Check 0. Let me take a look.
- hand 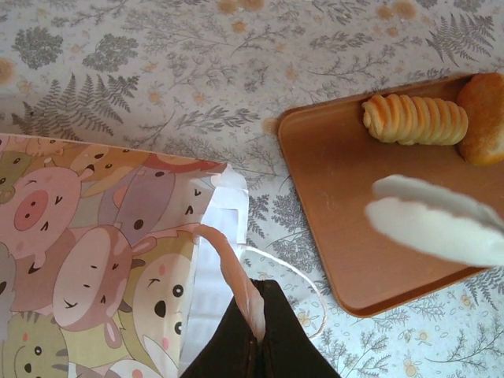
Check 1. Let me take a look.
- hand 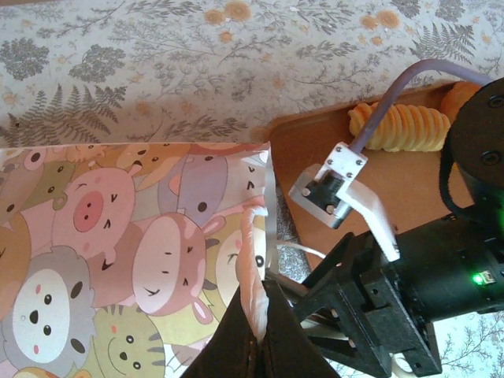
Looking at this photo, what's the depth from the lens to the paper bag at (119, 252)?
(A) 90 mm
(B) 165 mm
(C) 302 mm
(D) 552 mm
(B) 165 mm

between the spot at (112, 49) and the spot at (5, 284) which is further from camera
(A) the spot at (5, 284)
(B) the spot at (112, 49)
(B) the spot at (112, 49)

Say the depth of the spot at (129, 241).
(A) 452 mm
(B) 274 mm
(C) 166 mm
(C) 166 mm

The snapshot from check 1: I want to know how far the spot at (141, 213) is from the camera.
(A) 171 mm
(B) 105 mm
(A) 171 mm

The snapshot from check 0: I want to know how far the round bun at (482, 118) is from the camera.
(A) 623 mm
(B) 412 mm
(B) 412 mm

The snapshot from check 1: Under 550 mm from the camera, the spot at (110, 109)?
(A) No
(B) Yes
(B) Yes

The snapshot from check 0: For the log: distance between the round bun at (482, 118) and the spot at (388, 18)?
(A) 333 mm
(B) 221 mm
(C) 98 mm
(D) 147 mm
(B) 221 mm

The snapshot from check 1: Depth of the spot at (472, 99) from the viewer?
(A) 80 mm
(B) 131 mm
(B) 131 mm

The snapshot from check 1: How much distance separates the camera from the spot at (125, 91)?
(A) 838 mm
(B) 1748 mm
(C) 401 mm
(C) 401 mm

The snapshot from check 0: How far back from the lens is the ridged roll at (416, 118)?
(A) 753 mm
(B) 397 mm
(B) 397 mm

